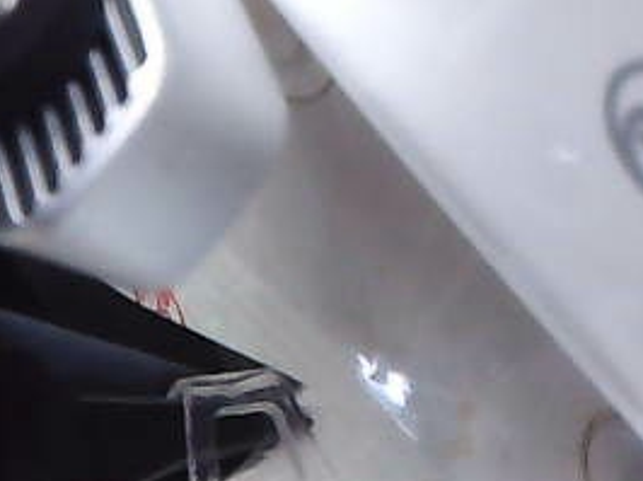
| sensor-to-surface at column 629, row 344 distance | 9 centimeters |
| the surface at column 105, row 458 camera distance | 16 centimeters |
| the surface at column 247, row 97 to the surface at column 97, row 385 dist | 8 centimeters |
| the surface at column 371, row 10 range from camera | 10 centimeters |
| the surface at column 620, row 187 depth value | 9 centimeters |
| depth of the surface at column 247, row 97 | 10 centimeters |
| spatial distance the surface at column 32, row 18 to the surface at column 629, row 344 | 6 centimeters |
